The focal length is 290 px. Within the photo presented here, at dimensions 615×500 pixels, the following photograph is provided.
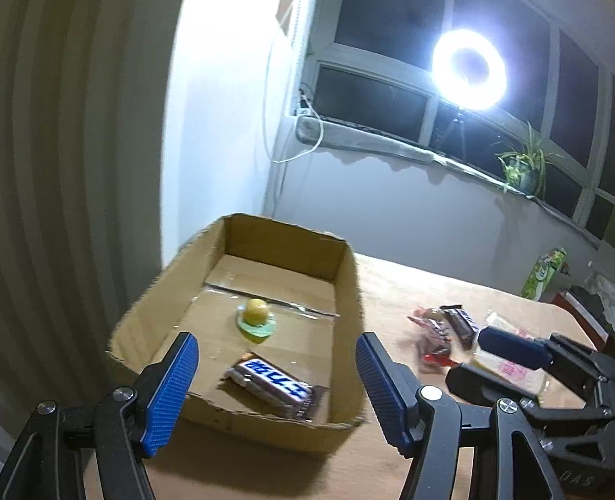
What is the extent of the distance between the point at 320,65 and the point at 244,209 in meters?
1.091

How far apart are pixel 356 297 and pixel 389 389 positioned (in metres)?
0.175

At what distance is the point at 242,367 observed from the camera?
0.184m

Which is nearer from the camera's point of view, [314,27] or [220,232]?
[220,232]

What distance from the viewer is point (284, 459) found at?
5.97 inches

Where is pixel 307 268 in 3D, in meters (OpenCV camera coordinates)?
(0.000, 0.022, 0.354)

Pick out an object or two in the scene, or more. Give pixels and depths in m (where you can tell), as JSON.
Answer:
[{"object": "cardboard box", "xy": [348, 288]}, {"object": "chocolate bar", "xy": [273, 383], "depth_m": 0.179}, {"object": "yellow ball candy", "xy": [257, 318], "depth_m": 0.254}, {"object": "green carton", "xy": [547, 274]}]

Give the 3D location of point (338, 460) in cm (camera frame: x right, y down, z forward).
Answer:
(2.5, 14.4, 15.8)

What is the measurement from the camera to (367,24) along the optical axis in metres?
1.076

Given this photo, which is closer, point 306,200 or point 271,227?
point 271,227

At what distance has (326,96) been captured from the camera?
4.295 feet

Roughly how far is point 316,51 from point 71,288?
141.9cm

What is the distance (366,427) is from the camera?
18.7 cm

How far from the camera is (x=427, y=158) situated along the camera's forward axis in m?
0.734

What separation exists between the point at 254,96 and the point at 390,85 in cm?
113.6

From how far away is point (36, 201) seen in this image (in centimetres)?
15.9

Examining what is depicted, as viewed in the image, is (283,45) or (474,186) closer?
(283,45)

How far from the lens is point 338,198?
0.811 meters
